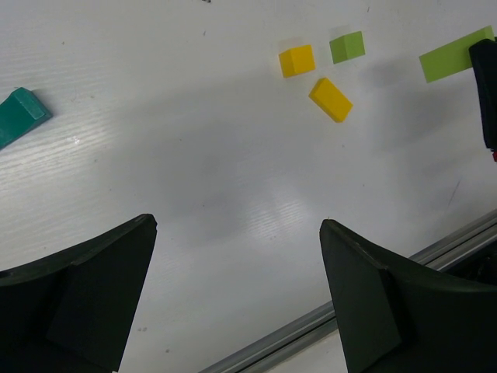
Question: Compared to 7 centimetres, is the yellow cube near (327, 96) wider? Write 1 for yes and 0 for no.
Answer: 0

Question: Which one is more distant from the lens: the light green block near (451, 58) or the yellow cube near (327, 96)?
Answer: The yellow cube

